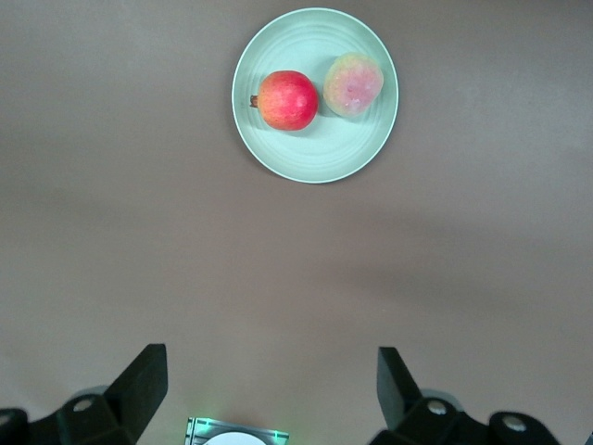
Prompt: Considering the gripper fingers open to 48 millimetres, is the fruit at (287, 102) too wide to fit between them?
a) Yes
b) No
Response: a

Prompt: What is the camera-frame offset (left/right, up/down, forward/back) of the fruit at (287, 102) relative to the green plate at (303, 41)?
a) 20 millimetres left, 100 millimetres up and 51 millimetres back
b) 20 millimetres left, 100 millimetres down and 51 millimetres back
Response: b

